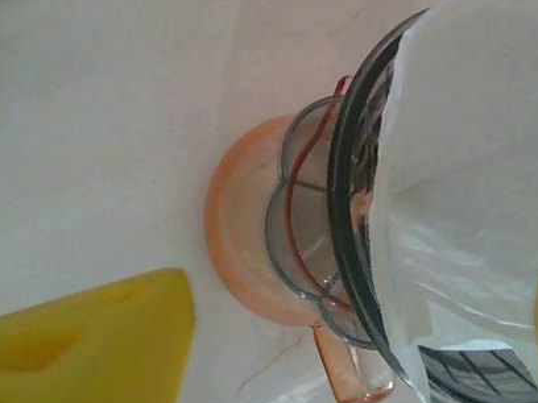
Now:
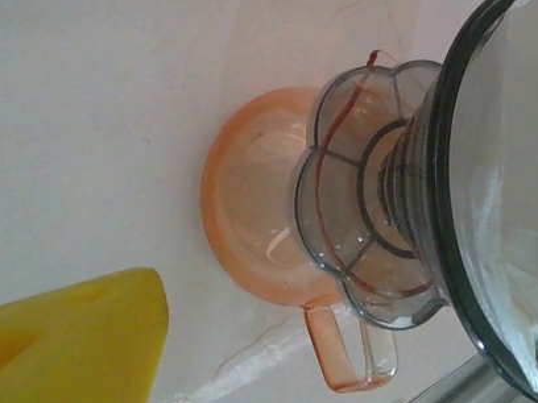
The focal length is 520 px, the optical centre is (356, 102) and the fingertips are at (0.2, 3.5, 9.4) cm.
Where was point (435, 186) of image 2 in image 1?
[336, 216]
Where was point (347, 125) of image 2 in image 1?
[315, 155]
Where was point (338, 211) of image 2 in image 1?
[312, 238]
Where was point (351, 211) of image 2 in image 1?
[325, 236]
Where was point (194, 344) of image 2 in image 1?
[213, 366]
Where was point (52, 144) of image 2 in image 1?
[65, 193]
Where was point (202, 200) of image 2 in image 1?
[206, 232]
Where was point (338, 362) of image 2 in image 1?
[343, 380]
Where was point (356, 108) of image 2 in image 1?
[323, 138]
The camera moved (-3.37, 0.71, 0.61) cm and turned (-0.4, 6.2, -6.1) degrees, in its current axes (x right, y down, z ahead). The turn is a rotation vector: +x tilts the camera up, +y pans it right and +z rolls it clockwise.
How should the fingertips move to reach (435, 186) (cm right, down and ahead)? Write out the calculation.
Same point in image 1: (336, 216)
Lens distortion: small
Corrected for the turn = (336, 216) rotated by (0.4, -6.2, 6.1) degrees = (267, 208)
Disparity in x = 267 - 435 = -168 px
Pixels from centre = 267 - 356 = -89 px
Depth = (focal length * move right - pixels from centre * move ahead) / disparity = (520 * (-3.37) - (-89) * 0.61) / (-168) = (-1752.4 - (-54.29)) / (-168) = -1698.11 / (-168) = 10.1 cm
Right of the camera = (x - centre x) * depth / focal length = (435 - 356) * 10.1 / 520 = 1.5 cm
Down from the camera = (y - centre y) * depth / focal length = (186 - 102) * 10.1 / 520 = 1.6 cm
Offset = (right, down, depth) - fingertips = (1.5, 1.6, 10.1) - (0.2, 3.5, 9.4) = (1.3, -1.9, 0.7) cm
Between the fingers? maybe
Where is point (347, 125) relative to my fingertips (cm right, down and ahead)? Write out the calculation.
Same point in image 1: (315, 155)
Lens distortion: small
Corrected for the turn = (315, 155) rotated by (0.4, -6.2, 6.1) degrees = (252, 144)
Disparity in x = 252 - 347 = -95 px
Pixels from centre = 252 - 356 = -104 px
Depth = (focal length * move right - pixels from centre * move ahead) / disparity = (520 * (-3.37) - (-104) * 0.61) / (-95) = (-1752.4 - (-63.44)) / (-95) = -1688.96 / (-95) = 17.8 cm
Right of the camera = (x - centre x) * depth / focal length = (347 - 356) * 17.8 / 520 = -0.3 cm
Down from the camera = (y - centre y) * depth / focal length = (125 - 102) * 17.8 / 520 = 0.8 cm
Offset = (right, down, depth) - fingertips = (-0.3, 0.8, 17.8) - (0.2, 3.5, 9.4) = (-0.5, -2.7, 8.4) cm
Between the fingers? no
